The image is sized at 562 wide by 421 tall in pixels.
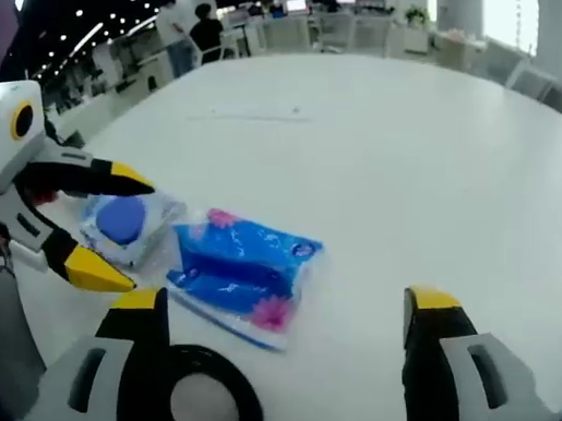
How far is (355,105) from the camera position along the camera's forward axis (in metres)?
0.409

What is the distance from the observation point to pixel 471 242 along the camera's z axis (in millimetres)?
182

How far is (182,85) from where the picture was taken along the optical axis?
75.0 cm

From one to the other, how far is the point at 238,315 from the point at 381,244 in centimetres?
14.5

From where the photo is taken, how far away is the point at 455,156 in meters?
0.271

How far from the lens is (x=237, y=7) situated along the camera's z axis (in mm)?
2392

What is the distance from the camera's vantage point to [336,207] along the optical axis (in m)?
0.246

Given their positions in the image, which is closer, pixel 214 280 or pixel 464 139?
pixel 214 280

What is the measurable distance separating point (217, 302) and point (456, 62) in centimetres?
308.3

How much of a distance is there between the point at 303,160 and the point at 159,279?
23.4 cm

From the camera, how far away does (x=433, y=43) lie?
6.219ft

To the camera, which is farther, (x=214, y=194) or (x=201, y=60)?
(x=201, y=60)

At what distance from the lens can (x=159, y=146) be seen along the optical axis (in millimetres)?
415

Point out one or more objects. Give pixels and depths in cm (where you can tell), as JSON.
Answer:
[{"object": "standing person", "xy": [203, 37], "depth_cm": 218.3}, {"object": "black cable", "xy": [208, 403]}]

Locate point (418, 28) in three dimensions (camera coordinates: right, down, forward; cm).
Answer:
(172.6, -221.4, 181.6)

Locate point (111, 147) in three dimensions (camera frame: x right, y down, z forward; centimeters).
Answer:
(-45.3, -15.6, 48.0)

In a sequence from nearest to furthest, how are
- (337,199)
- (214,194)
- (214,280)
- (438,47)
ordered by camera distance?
1. (214,280)
2. (337,199)
3. (214,194)
4. (438,47)

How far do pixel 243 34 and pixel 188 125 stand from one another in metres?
3.449
